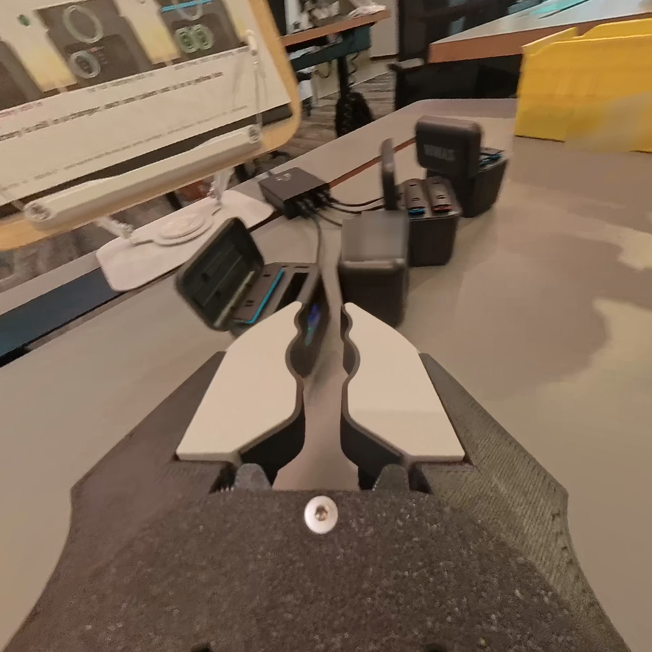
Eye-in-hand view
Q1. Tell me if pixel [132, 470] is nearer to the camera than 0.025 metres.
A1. no

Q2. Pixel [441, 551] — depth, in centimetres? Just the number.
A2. 4.5

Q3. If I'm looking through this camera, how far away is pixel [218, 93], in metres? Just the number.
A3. 0.261

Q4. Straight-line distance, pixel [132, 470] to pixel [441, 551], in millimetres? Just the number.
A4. 62

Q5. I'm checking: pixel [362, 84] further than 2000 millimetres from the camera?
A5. yes

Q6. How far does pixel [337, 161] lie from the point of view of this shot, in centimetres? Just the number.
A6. 48.6

